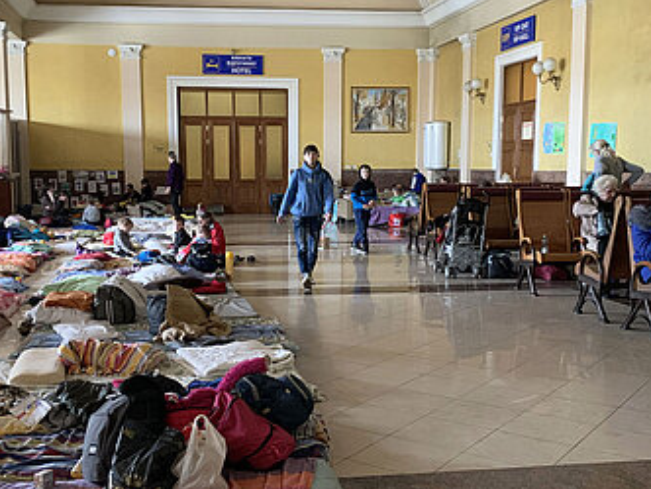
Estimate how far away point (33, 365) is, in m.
5.172
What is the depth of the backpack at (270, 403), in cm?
398.4
